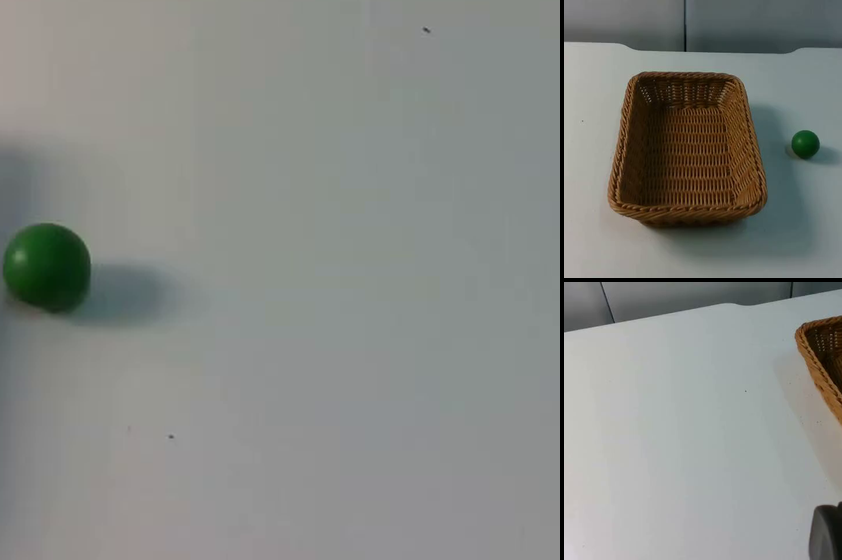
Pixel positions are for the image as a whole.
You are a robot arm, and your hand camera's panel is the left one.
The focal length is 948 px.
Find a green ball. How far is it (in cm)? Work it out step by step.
Location: (47, 268)
Endpoints: (46, 223), (46, 312)
Size in the image = 312 - 223 = 89 px
Real size ≈ 4.4 cm
Distance from the camera = focal length × real size / size in the image = 948 × 4.4 / 89 = 46.9 cm
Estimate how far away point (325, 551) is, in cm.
40.2
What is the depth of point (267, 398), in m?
0.455
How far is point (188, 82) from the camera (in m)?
0.627
